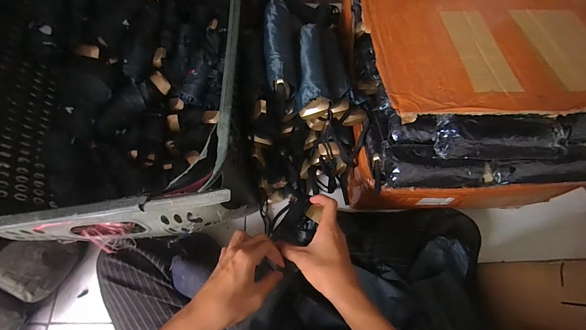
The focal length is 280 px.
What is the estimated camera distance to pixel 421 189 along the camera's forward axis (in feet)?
1.545

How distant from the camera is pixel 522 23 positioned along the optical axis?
16.95 inches

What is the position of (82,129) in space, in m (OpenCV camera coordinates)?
(-0.392, -0.065, 0.515)

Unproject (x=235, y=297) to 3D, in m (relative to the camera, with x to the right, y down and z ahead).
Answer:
(-0.063, 0.144, 0.301)

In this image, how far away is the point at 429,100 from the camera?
34.8 centimetres

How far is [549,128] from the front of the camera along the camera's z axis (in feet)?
1.386

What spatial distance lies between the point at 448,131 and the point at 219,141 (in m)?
0.345

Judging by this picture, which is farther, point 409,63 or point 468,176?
point 468,176

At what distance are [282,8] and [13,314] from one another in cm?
72.2

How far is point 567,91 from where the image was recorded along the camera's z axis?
350 millimetres

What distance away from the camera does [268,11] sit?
45.5 centimetres

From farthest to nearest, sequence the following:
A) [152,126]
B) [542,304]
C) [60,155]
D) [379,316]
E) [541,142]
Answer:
[152,126] > [60,155] > [541,142] > [542,304] > [379,316]

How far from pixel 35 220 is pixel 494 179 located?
0.629m

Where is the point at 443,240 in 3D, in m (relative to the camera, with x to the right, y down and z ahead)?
(0.249, 0.125, 0.458)

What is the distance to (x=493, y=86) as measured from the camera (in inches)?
14.11

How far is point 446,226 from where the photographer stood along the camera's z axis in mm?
496

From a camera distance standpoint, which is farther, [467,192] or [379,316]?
[467,192]

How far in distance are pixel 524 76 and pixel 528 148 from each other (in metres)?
0.122

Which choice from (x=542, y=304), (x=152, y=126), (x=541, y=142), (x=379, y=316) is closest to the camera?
(x=379, y=316)

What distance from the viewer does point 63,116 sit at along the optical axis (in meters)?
0.494

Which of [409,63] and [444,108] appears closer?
[444,108]

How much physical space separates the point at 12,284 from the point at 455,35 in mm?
860

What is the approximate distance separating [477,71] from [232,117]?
35.3 cm
